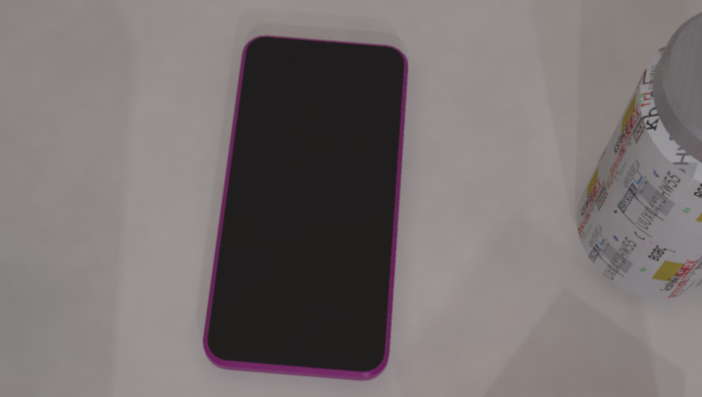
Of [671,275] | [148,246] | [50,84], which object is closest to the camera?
[671,275]

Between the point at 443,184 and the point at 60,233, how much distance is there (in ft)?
0.557

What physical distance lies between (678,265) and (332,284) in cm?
14.1

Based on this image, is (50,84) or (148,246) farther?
(50,84)

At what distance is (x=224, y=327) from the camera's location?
47.0 cm

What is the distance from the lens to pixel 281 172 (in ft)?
1.642

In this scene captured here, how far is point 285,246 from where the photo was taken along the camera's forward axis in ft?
1.594

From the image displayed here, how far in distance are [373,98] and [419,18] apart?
5.5 cm

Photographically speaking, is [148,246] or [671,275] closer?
[671,275]

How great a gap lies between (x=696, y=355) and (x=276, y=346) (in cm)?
17.7

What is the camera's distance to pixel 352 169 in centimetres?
50.2

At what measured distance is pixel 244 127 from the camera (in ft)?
1.670

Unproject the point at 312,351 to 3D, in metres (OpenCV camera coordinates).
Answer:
(-0.016, 0.063, 0.467)

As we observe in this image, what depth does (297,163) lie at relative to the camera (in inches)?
19.78

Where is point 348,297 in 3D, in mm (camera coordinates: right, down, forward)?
(-1, 42, 477)

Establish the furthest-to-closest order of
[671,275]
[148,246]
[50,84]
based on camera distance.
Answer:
[50,84] → [148,246] → [671,275]

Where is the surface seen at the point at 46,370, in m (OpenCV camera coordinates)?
(-0.126, 0.071, 0.469)

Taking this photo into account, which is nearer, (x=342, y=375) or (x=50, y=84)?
(x=342, y=375)

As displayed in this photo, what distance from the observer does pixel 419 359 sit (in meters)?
0.475

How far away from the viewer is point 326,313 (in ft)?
1.555

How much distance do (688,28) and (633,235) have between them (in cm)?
9.1

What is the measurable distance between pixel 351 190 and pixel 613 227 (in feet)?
0.376

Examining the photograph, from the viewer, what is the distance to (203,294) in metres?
0.485
